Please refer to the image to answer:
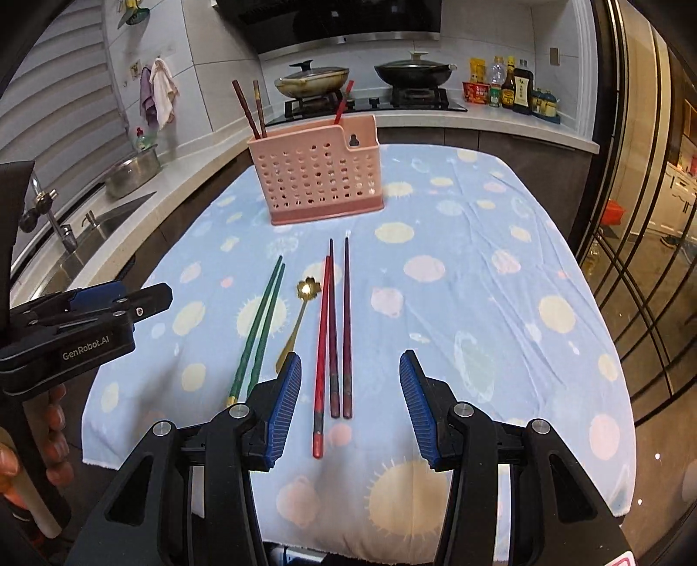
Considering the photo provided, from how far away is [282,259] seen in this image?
1.164 feet

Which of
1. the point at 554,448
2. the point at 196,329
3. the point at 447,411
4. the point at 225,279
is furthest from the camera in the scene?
the point at 225,279

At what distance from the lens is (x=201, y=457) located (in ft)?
0.206

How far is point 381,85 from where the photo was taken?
1057 millimetres

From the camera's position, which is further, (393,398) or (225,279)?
(225,279)

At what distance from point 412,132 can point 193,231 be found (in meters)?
0.706

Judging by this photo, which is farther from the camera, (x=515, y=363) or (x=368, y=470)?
(x=515, y=363)

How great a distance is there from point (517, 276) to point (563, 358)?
11.7cm

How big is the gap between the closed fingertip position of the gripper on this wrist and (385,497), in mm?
119

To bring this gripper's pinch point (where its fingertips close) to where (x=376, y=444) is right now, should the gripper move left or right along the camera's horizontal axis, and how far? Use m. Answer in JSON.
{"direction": "right", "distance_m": 0.019}

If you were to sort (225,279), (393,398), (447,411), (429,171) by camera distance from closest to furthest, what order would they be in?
1. (447,411)
2. (393,398)
3. (225,279)
4. (429,171)

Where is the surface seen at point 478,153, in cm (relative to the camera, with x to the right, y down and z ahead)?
(30.7, -33.4, 53.5)

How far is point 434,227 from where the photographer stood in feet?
1.190

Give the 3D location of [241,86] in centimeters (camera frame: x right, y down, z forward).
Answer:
(-49.5, -93.8, 89.0)

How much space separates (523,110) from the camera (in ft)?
2.559

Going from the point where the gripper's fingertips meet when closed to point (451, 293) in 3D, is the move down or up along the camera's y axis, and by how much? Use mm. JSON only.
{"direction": "up", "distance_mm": 36}

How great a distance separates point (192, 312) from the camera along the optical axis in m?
0.309

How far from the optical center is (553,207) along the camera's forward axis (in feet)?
2.709

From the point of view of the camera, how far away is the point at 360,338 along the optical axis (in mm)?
256

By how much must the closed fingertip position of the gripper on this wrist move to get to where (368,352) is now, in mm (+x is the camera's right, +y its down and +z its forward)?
(16, 18, 116)

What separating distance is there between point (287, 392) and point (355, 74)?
1.464 meters

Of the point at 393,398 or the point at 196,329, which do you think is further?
the point at 196,329

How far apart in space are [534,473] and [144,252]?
0.660m

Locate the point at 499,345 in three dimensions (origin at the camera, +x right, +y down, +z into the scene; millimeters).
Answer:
(143, 51, 228)

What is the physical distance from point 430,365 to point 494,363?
62 mm

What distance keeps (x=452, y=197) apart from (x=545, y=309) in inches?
9.91

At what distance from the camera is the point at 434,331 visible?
250 mm
